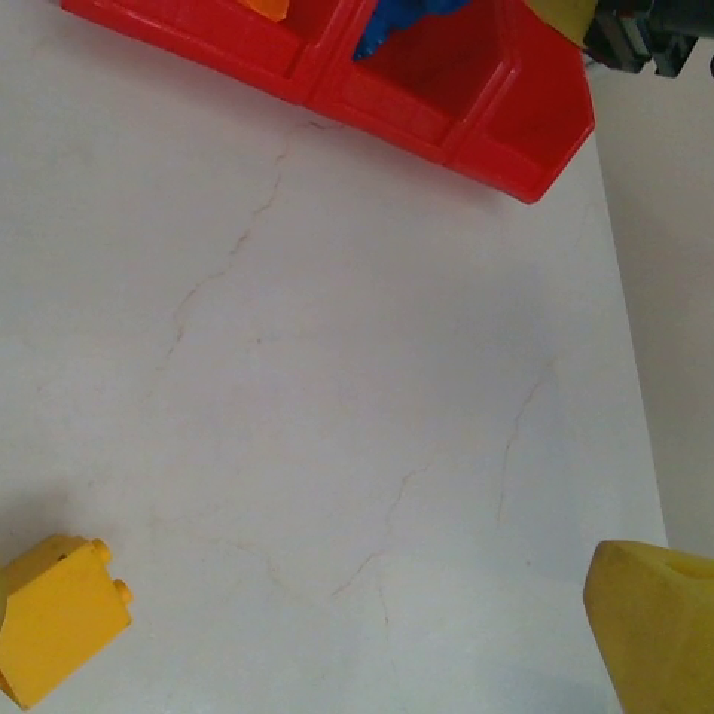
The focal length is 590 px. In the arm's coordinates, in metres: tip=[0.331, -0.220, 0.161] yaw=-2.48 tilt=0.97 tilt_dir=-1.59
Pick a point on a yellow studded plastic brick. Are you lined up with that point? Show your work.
Yellow studded plastic brick: at (66, 610)
Where the gripper would land if lowered vertically: (8, 539)
Gap right in the picture: about 0.009 m
Gap up in the picture: about -0.020 m
Picture right, in the arm's axes = (cos(yaw), sin(yaw)) = (cos(-2.48), sin(-2.48)) = (-0.789, -0.614)
Picture up, in the arm's axes = (-sin(yaw), cos(yaw)) = (0.614, -0.789)
Move = gap right * picture right + gap up * picture up = 0.009 * (-0.789, -0.614) + (-0.020) * (0.614, -0.789) = (-0.019, 0.010) m
Target = tip + move = (0.331, -0.220) + (-0.019, 0.010) = (0.312, -0.210) m
Distance to move = sqrt((-0.019)^2 + 0.010^2) = 0.021 m
Lined up (within 0.02 m)? 0.021 >= 0.02, so no
